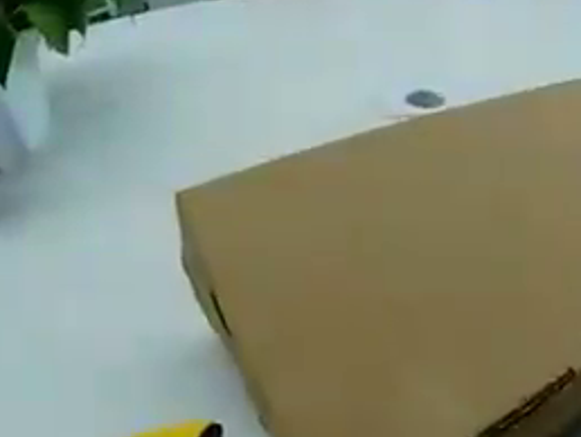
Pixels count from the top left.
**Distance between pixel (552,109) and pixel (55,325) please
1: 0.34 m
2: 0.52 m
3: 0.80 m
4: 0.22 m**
1

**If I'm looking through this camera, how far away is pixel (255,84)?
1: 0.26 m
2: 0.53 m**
2

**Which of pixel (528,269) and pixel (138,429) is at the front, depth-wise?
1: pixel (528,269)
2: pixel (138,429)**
1

